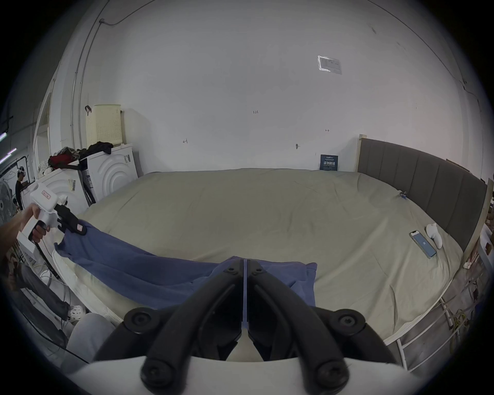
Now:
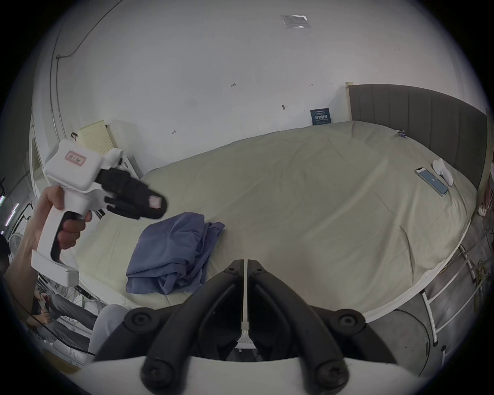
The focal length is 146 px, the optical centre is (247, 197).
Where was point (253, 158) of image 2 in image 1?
[262, 194]
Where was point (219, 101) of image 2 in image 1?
[238, 124]
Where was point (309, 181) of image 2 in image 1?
[316, 232]
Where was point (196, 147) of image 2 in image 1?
[203, 163]
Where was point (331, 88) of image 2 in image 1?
[345, 137]
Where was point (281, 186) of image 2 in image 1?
[289, 232]
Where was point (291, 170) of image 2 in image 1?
[299, 217]
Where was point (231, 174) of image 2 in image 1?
[239, 206]
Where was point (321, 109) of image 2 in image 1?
[331, 156]
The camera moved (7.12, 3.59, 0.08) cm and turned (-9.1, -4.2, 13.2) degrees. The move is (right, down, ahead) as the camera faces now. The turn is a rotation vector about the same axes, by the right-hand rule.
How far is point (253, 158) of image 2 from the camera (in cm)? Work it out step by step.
Same point in image 1: (262, 194)
Lens distortion: small
Without the rotation = (262, 194) rotated by (9.1, 4.2, -13.2) degrees = (269, 166)
Parallax in x = 269 - 253 = 16 px
Pixels from centre = 269 - 247 = 22 px
Depth = (focal length * move right - pixels from centre * move ahead) / parallax = (146 * 7.12 - 22 * 0.08) / 16 = (1039.52 - 1.76) / 16 = 1037.76 / 16 = 64.9 cm
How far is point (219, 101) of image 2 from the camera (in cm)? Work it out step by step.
Same point in image 1: (238, 124)
Lens distortion: too large to triangulate
Estimated depth ≈ 99.3 cm
